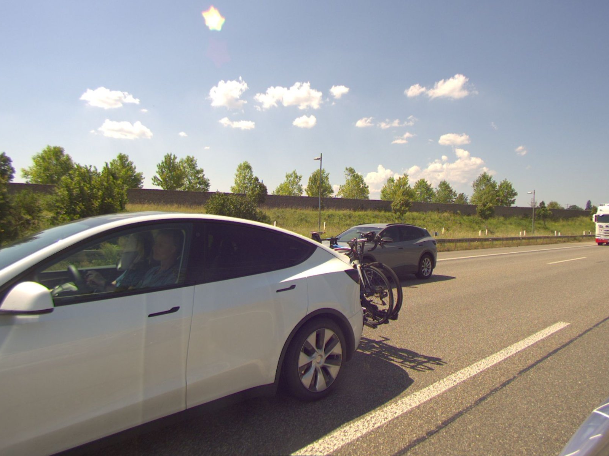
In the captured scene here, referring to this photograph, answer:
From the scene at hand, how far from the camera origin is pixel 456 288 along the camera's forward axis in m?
9.20

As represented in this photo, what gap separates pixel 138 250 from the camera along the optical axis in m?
2.49

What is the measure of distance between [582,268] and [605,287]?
505 centimetres

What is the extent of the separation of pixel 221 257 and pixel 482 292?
24.1 feet

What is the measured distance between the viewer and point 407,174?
6258cm

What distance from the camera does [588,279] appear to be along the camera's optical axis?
1104 centimetres

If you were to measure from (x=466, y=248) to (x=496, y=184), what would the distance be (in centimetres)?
6272

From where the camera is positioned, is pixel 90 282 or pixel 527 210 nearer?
pixel 90 282

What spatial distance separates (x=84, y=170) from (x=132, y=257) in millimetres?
17451

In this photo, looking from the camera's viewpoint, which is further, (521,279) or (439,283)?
(521,279)

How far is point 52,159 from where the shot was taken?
5133 cm

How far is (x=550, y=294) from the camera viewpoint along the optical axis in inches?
336

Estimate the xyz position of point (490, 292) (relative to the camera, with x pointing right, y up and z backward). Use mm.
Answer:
(4250, -1409, -8708)

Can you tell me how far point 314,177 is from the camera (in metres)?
54.5

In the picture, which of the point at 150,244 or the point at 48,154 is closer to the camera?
the point at 150,244

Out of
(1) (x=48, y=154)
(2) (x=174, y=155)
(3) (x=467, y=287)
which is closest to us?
(3) (x=467, y=287)

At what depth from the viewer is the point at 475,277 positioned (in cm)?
1122

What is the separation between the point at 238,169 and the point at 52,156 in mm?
30048

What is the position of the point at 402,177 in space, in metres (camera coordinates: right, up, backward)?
(16.15, 8.02, -62.46)

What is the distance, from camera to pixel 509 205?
73.3m

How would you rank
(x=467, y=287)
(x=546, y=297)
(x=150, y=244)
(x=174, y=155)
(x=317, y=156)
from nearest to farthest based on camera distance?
(x=150, y=244), (x=546, y=297), (x=467, y=287), (x=317, y=156), (x=174, y=155)

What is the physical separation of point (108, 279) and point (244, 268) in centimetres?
136

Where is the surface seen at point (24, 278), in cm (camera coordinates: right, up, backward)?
(-199, -35, -268)
